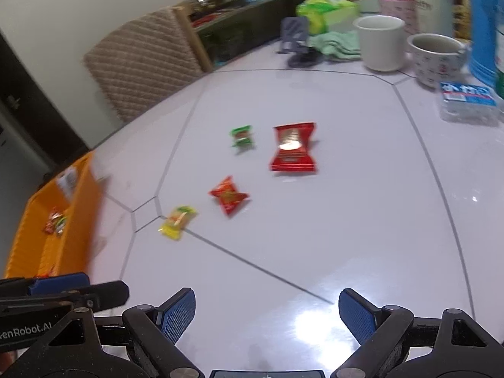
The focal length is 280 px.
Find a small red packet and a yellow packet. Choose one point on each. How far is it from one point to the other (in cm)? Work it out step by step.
Small red packet: at (228, 200), depth ~ 32.2 cm
Yellow packet: at (177, 221), depth ~ 33.2 cm
Difference in the image plane ~ 7.0 cm
Depth difference = 33.2 - 32.2 = 1.0 cm
Total distance = sqrt(difference in the image plane**2 + depth difference**2) = sqrt(7.0**2 + 1.0**2) = 7.1 cm
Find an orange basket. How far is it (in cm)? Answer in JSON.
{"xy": [28, 223], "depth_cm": 42.1}
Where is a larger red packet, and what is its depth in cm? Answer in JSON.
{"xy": [293, 147], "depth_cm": 31.8}
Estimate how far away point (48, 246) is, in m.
0.438
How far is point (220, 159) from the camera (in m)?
0.395
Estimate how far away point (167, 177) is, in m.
0.415
